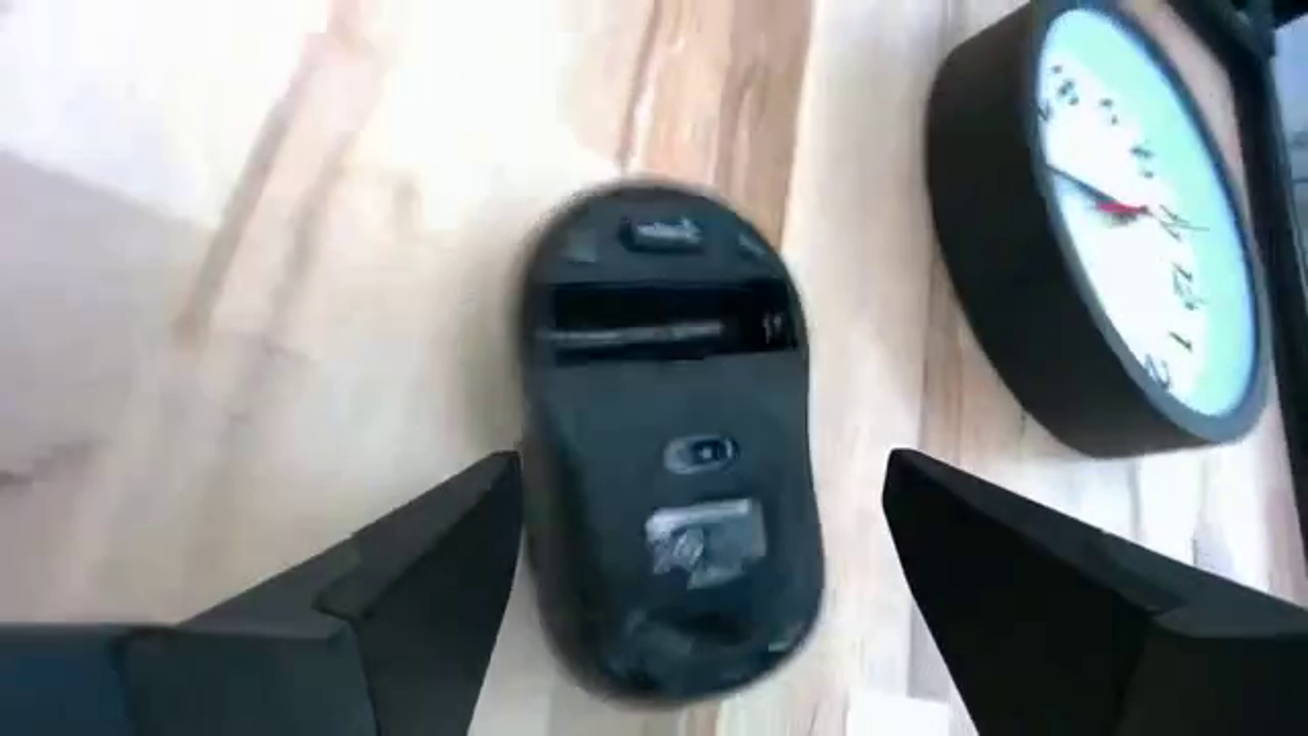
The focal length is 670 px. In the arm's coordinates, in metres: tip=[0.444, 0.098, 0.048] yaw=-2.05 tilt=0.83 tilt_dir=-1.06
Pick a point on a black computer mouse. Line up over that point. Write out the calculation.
Black computer mouse: at (675, 532)
Going straight down, the gripper lands at: (659, 491)
Offset right in the image ≈ 0.004 m
Offset up in the image ≈ -0.007 m
Image right, in the arm's axes = (cos(yaw), sin(yaw)) = (cos(-2.05), sin(-2.05)) = (-0.461, -0.887)
Image up, in the arm's axes = (-sin(yaw), cos(yaw)) = (0.887, -0.461)
Move = offset right * image right + offset up * image up = 0.004 * (-0.461, -0.887) + (-0.007) * (0.887, -0.461) = (-0.008, 0.000) m
Goal = tip + move = (0.444, 0.098) + (-0.008, 0.000) = (0.436, 0.098) m
Distance to move = sqrt((-0.008)^2 + 0.000^2) = 0.008 m
Lined up before the move (within 0.02 m)? 0.008 < 0.02, so yes
